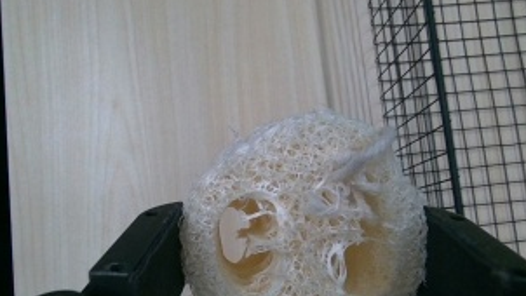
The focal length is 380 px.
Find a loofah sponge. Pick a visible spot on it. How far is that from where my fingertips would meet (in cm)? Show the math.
Where the fingertips would meet: pixel (290, 222), depth: about 11.2 cm
Loofah sponge: pixel (303, 232), depth: about 8.2 cm
Ahead = object depth - fingertip depth = 8.2 - 11.2 = -3.0 cm
Right of the fingertips: about 0.1 cm
Down from the fingertips: about 0.1 cm
Total distance = sqrt(ahead^2 + right^2 + down^2) = sqrt((-3.0)^2 + 0.1^2 + 0.1^2) = 3.0 cm
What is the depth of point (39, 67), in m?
0.246
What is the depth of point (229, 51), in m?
0.255
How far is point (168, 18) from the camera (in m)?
0.254
